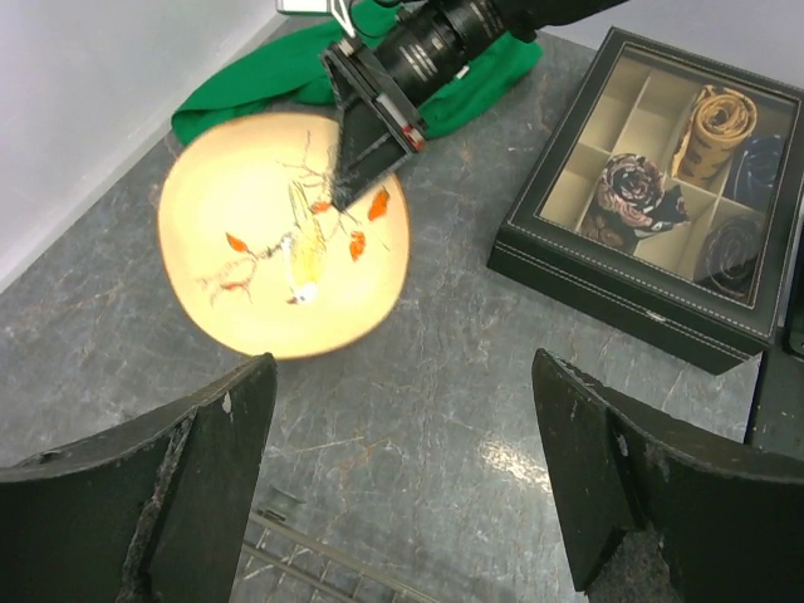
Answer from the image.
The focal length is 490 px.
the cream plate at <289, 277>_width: 0.203 metres
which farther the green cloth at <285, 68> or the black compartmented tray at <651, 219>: The green cloth
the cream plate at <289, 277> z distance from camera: 0.423 metres
